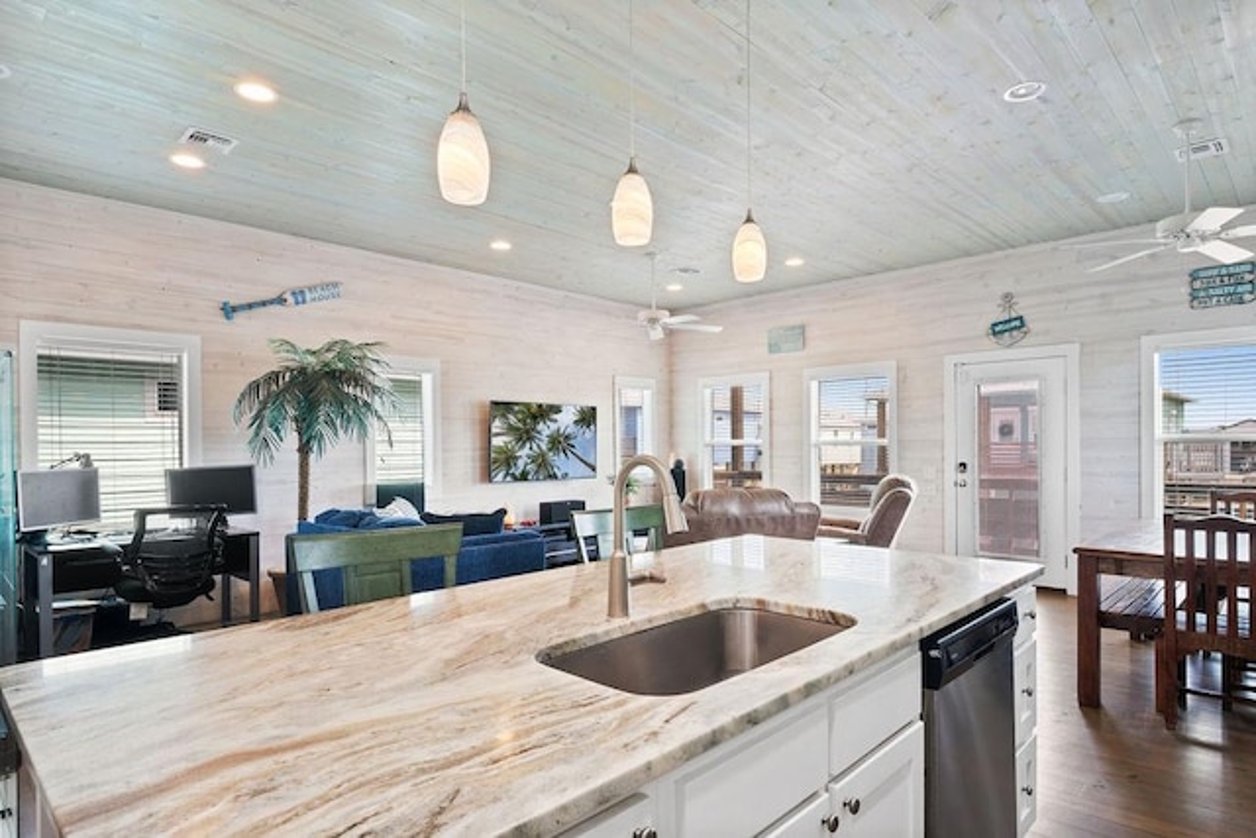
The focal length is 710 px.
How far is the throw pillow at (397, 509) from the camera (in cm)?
561.9
